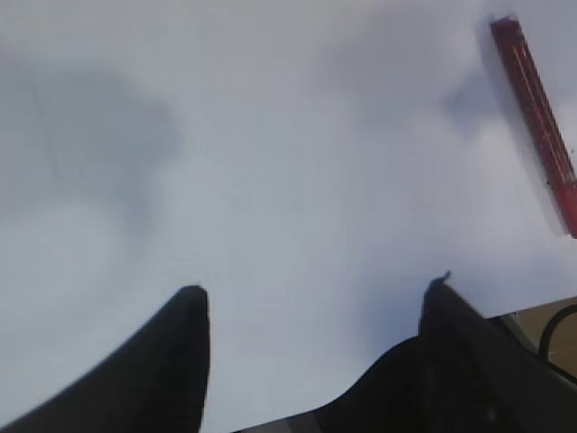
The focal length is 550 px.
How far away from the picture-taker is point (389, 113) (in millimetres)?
290

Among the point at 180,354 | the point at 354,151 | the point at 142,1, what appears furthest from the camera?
the point at 354,151

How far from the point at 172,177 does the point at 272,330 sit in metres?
0.093

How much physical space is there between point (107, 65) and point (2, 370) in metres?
0.149

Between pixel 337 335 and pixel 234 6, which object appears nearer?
pixel 234 6

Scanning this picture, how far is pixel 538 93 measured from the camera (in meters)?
0.298

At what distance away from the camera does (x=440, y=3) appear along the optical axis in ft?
0.948

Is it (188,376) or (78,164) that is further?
(78,164)

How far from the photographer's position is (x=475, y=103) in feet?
0.978

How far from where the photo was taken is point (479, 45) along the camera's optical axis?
0.969ft

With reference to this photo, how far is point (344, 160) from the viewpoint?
0.944 feet

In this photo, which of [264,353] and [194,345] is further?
[264,353]

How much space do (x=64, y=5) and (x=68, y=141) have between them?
0.208 ft

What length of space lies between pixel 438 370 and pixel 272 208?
0.184 m

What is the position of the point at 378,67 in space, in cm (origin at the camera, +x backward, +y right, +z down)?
(-28.6, 4.7, -7.9)

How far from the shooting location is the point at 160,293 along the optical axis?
27.8 cm

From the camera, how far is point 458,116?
297mm

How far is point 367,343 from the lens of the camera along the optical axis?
0.300 m

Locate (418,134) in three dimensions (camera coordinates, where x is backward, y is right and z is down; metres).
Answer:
(-0.294, 0.070, -0.044)

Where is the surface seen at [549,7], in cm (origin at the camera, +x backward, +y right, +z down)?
(-30.0, 14.6, -11.7)

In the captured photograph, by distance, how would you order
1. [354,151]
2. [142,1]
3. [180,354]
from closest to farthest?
[180,354]
[142,1]
[354,151]

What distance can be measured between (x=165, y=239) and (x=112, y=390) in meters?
0.198

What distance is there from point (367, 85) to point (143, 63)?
0.372 feet
